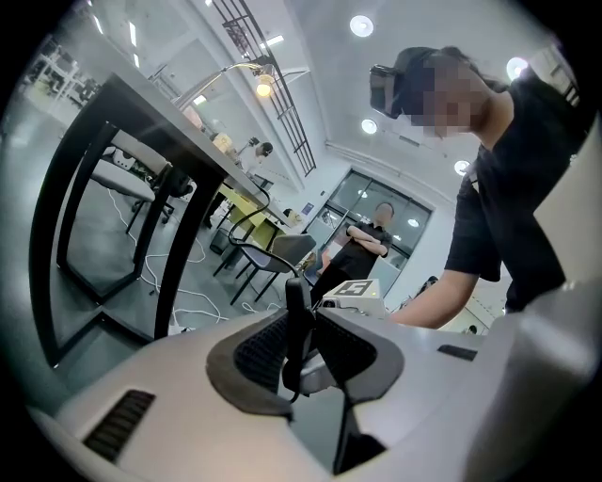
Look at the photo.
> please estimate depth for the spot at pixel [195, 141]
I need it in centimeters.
11.6
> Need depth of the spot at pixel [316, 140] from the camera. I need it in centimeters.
467.8
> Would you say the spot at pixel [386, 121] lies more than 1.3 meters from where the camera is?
yes
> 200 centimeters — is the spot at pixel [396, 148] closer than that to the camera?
no
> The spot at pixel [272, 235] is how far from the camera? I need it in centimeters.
200.1
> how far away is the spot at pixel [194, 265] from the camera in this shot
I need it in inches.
42.6
